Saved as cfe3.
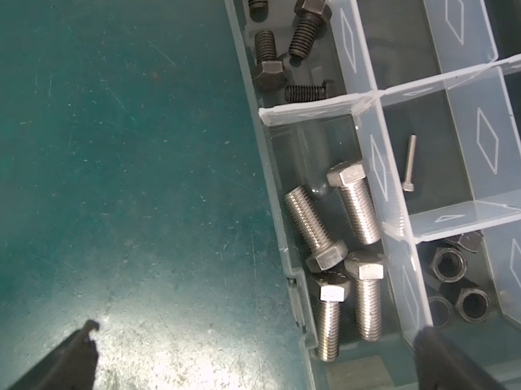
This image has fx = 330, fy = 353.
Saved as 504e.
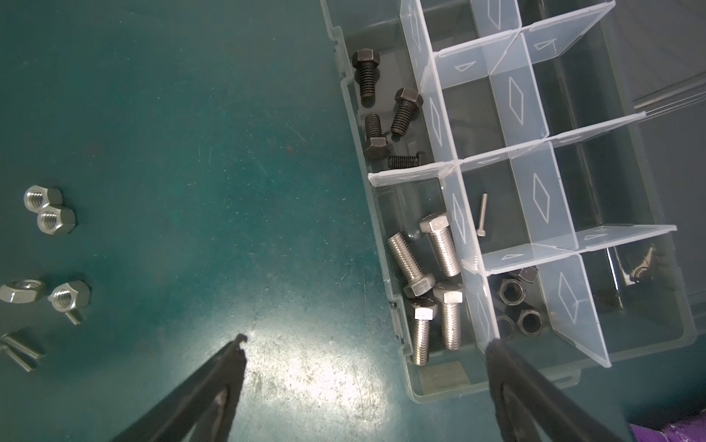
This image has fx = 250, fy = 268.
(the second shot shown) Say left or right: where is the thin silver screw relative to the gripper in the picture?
right

